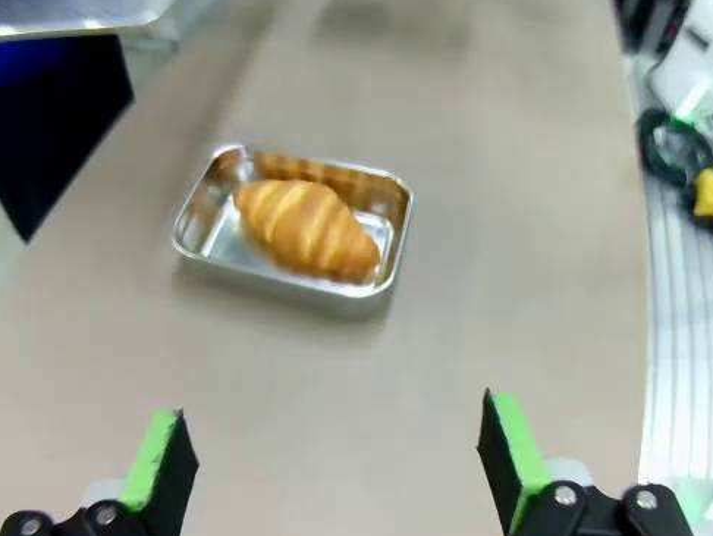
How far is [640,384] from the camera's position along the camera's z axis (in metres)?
0.42

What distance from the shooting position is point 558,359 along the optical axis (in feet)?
1.41

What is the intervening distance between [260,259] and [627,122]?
1.623ft

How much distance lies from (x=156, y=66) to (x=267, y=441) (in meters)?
2.09

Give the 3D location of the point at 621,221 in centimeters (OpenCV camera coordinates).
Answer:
(28.4, -4.9, 52.1)

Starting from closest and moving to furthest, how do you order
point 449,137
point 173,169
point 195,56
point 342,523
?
point 342,523 → point 173,169 → point 449,137 → point 195,56

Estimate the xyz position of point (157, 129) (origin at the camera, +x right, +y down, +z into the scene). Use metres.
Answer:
(-0.222, -0.155, 0.555)

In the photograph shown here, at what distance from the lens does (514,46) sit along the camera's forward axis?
2.238 feet

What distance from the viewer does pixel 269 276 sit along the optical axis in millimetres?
413

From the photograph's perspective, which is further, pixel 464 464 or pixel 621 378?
pixel 621 378

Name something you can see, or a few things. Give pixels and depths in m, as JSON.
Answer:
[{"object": "steel container", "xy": [203, 223], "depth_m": 0.460}]

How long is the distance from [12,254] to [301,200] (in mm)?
1507

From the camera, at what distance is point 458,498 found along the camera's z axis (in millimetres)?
364

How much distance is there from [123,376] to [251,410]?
11.0cm

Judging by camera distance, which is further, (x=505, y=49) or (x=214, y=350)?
(x=505, y=49)

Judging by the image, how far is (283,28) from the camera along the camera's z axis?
0.67m

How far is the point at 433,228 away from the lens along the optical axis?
1.634 ft

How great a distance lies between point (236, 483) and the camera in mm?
361
